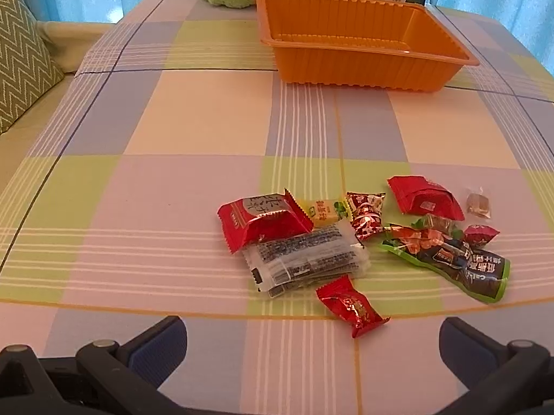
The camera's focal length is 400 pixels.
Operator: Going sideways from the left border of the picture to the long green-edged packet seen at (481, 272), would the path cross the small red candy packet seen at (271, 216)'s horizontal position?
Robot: yes
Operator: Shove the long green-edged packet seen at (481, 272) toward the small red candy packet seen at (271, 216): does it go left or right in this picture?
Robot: left
